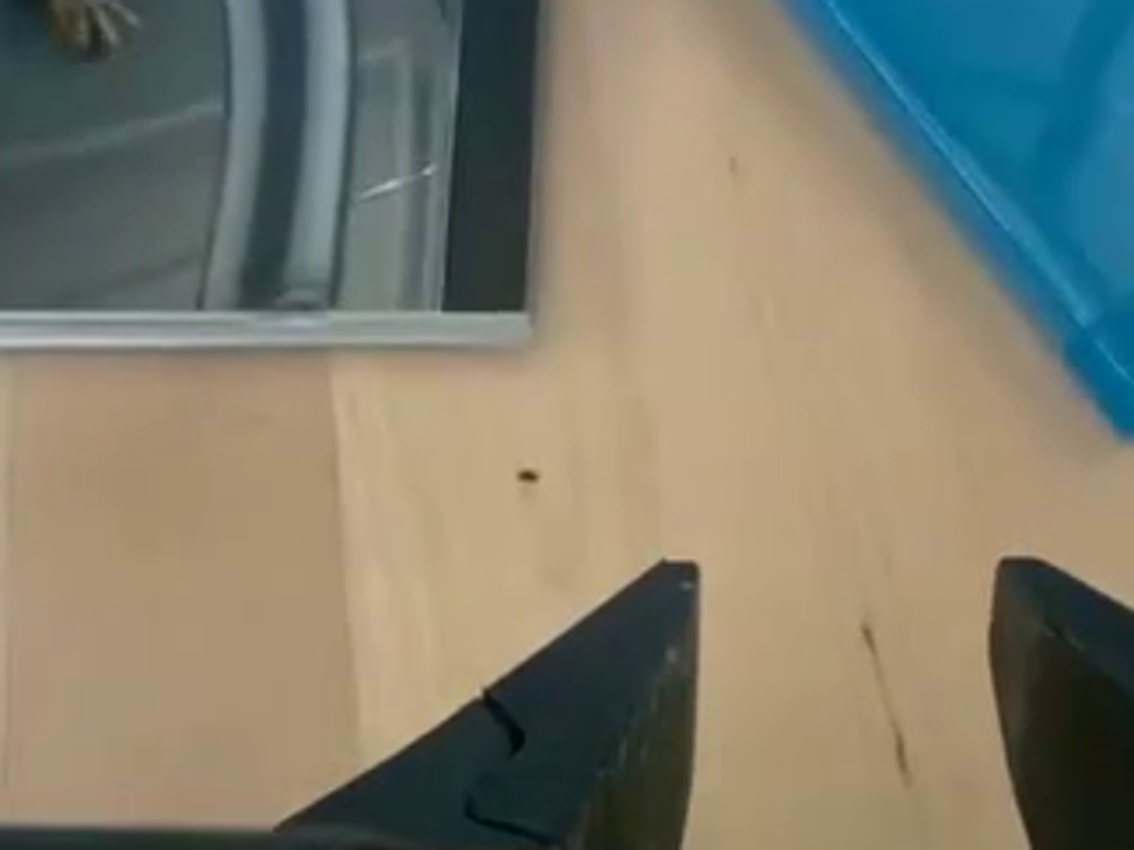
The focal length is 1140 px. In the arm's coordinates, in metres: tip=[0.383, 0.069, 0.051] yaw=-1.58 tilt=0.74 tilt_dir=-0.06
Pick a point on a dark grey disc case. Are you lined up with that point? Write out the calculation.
Dark grey disc case: pixel (57, 68)
Going straight down, the gripper lands at: (787, 712)
Error right in the picture ~ -0.124 m
Error up in the picture ~ 0.106 m
Picture right, in the arm's axes = (cos(yaw), sin(yaw)) = (cos(-1.58), sin(-1.58)) = (-0.009, -1.000)
Picture up, in the arm's axes = (-sin(yaw), cos(yaw)) = (1.000, -0.009)
Move = error right * picture right + error up * picture up = -0.124 * (-0.009, -1.000) + 0.106 * (1.000, -0.009) = (0.107, 0.123) m
Goal = tip + move = (0.383, 0.069) + (0.107, 0.123) = (0.490, 0.192) m
Distance to move = sqrt(0.107**2 + 0.123**2) = 0.163 m
Lined up (within 0.02 m)? 0.163 >= 0.02, so no
